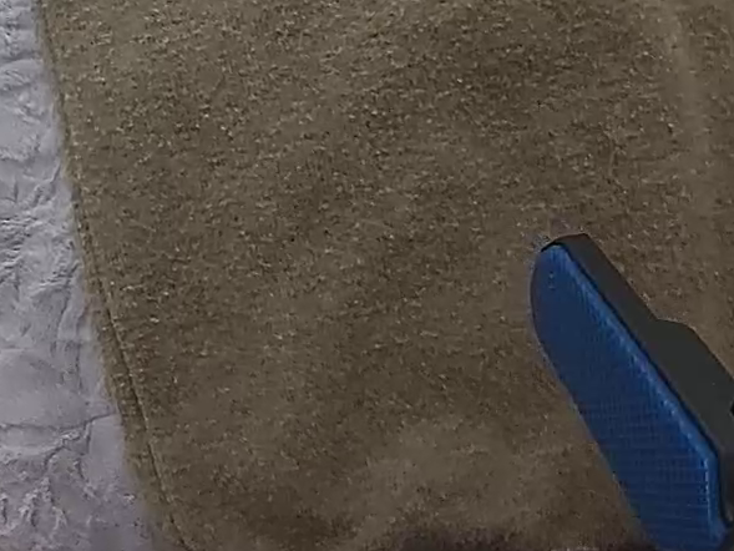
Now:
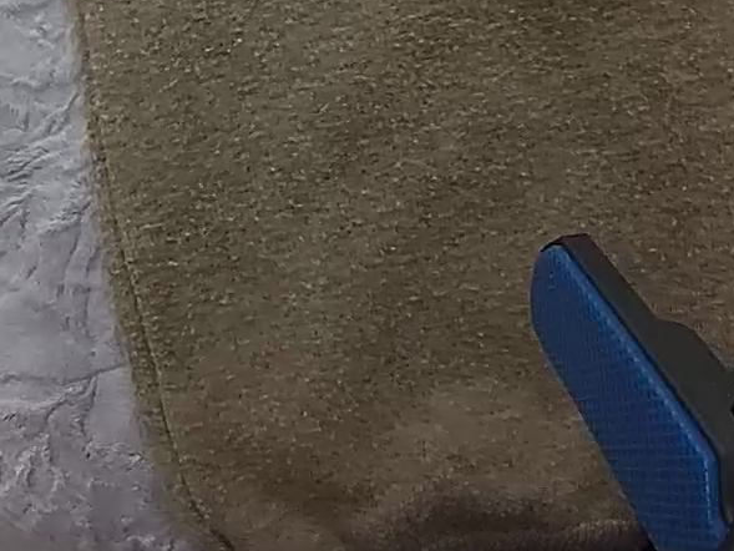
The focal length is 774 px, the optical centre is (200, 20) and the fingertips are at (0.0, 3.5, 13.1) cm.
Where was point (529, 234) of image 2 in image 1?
[483, 285]
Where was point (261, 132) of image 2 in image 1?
[230, 200]
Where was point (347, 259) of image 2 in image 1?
[313, 313]
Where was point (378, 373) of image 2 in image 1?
[348, 415]
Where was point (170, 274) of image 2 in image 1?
[152, 330]
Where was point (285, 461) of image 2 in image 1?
[267, 499]
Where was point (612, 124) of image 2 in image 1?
[559, 179]
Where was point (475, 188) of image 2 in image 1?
[430, 245]
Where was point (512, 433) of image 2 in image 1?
[478, 467]
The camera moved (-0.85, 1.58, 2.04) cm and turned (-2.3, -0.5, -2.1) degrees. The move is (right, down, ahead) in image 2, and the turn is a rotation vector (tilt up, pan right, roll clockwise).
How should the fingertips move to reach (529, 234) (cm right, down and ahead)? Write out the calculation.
Match in image 1: (483, 285)
Lens distortion: too large to triangulate
Depth ≈ 21.1 cm
Right of the camera ≈ 9.8 cm
Down from the camera ≈ 6.4 cm
From the fingertips = (right, down, depth) - fingertips = (9.8, 6.4, 21.1) - (0.0, 3.5, 13.1) = (9.8, 2.9, 8.0) cm
Between the fingers? no
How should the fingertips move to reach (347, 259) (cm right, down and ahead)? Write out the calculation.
Match in image 1: (313, 313)
Lens distortion: large, but it has little effect on this depth
Corrected for the turn = (313, 313) rotated by (2.3, 0.5, 2.1) degrees = (308, 282)
Shift in x = 308 - 347 = -39 px
Pixels from centre = 308 - 200 = 108 px
Depth = (focal length * move right - pixels from centre * move ahead) / shift = (774 * (-0.85) - 108 * 2.04) / (-39) = (-657.9 - 220.32) / (-39) = -878.22 / (-39) = 22.5 cm
Right of the camera ≈ 4.5 cm
Down from the camera ≈ 7.3 cm
From the fingertips = (right, down, depth) - fingertips = (4.5, 7.3, 22.5) - (0.0, 3.5, 13.1) = (4.5, 3.8, 9.4) cm
Between the fingers? no
